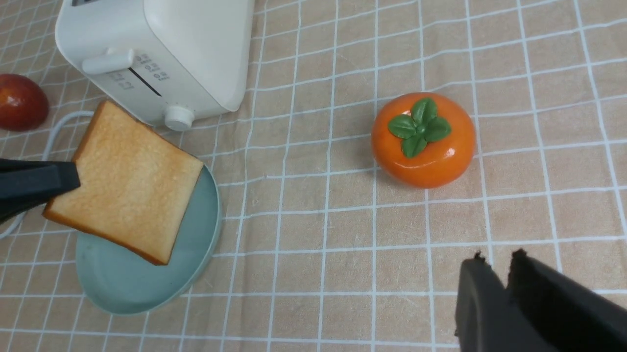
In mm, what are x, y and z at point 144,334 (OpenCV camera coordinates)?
(-181, 154, 455)

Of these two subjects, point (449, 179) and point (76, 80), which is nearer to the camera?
point (449, 179)

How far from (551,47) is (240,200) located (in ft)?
1.108

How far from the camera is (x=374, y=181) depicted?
42.5cm

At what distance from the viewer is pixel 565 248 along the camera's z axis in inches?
13.46

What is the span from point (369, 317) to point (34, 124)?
551 mm

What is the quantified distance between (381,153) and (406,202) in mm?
58

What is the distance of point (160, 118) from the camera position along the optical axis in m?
0.503

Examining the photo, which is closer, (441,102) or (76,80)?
(441,102)

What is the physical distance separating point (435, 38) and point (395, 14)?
2.44 inches

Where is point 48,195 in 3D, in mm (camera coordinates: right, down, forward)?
(-214, 9, 348)

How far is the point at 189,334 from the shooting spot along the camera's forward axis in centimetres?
43.5

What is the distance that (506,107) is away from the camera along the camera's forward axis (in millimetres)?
404

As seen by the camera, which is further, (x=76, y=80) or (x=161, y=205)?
(x=76, y=80)

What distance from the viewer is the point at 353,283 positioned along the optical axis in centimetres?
39.4

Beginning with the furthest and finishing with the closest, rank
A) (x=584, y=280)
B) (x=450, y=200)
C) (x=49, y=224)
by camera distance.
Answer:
(x=49, y=224), (x=450, y=200), (x=584, y=280)

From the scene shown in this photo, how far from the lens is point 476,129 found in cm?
40.5

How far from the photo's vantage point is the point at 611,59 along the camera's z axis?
38.7 centimetres

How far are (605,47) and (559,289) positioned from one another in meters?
0.389

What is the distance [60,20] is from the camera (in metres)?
0.409

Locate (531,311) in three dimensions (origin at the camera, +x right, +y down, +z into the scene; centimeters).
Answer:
(4.3, 2.6, 9.2)

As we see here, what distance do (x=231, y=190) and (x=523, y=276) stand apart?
0.411 m

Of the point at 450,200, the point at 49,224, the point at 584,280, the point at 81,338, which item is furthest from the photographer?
the point at 49,224
